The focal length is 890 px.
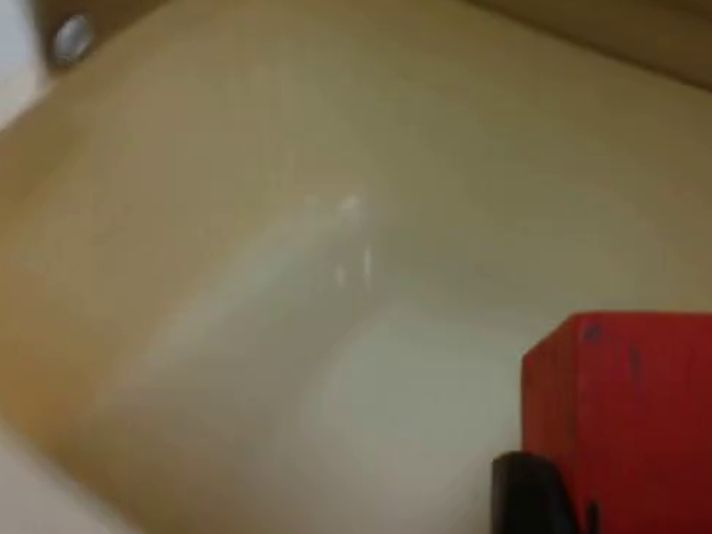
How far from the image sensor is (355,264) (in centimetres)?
39.8

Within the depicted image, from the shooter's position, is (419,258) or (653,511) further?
(419,258)

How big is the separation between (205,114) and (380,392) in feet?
0.422

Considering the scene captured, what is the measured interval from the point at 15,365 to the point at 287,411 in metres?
0.099

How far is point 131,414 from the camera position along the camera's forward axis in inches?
13.76

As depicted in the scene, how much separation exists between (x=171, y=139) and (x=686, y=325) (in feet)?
0.875

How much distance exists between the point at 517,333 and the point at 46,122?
0.198 m

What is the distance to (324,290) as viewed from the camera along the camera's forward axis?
0.389 metres

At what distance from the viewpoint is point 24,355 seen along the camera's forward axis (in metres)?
0.319

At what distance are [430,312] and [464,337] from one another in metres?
0.019

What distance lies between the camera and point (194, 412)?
1.150ft

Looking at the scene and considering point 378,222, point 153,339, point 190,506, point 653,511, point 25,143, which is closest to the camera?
point 653,511

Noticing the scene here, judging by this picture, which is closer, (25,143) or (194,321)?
(25,143)

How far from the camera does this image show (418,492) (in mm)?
326

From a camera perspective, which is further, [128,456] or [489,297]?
[489,297]

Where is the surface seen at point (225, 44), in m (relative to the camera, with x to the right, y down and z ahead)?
(-0.049, -0.085, 0.346)

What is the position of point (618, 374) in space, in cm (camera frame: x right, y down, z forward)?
(3.0, 1.2, 10.1)

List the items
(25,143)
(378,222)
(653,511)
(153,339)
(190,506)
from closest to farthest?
(653,511), (25,143), (190,506), (153,339), (378,222)

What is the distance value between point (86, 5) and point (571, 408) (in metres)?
0.227

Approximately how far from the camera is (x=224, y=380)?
0.360 metres

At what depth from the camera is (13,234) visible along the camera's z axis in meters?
0.293

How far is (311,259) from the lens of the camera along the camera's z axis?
400mm

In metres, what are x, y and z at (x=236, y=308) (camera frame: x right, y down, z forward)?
(-0.051, 0.018, 0.383)
